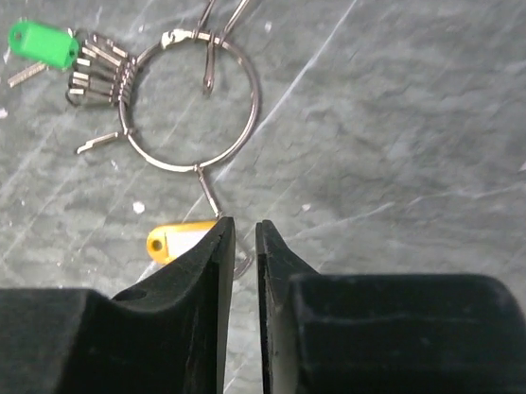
Question: To touch the green key at (43, 42) and then the yellow key at (178, 241), should the gripper travel to the right or left?
Answer: Right

Question: From the camera's view, can you rule out the green key at (43, 42) being to the left of the yellow key at (178, 241)?
Answer: No

